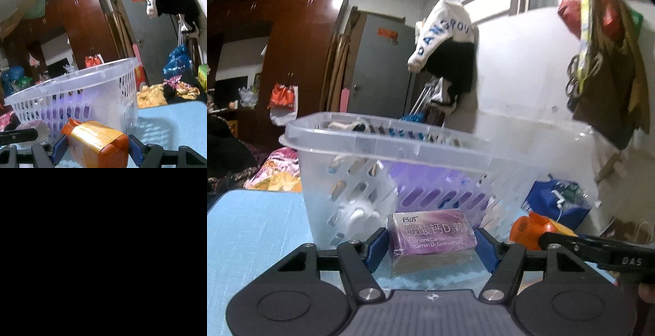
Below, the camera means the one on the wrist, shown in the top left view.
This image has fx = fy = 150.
**Question:** Let me check the distance from pixel (20, 37) to pixel (2, 10). In feet, please. Number only.
**Answer:** 4.2

**Question:** Give me the depth of pixel (184, 123). In feet, please. Number only.
**Answer:** 0.8

**Question:** depth of pixel (2, 10)
In feet, please. Number only.
**Answer:** 9.9

**Question:** Would you say pixel (163, 123) is behind pixel (153, 91), depth-wise, from the camera's view? Yes or no?
**Answer:** no

**Question:** Camera-to-pixel (20, 37) range (feet)? Number only.
**Answer:** 9.7

**Question:** Is pixel (87, 61) nearer to the camera than pixel (21, 68), or the other way round?
**Answer:** pixel (87, 61)

**Question:** How far is pixel (87, 61) located from pixel (184, 123) (feet)? Number only.
**Answer:** 7.9

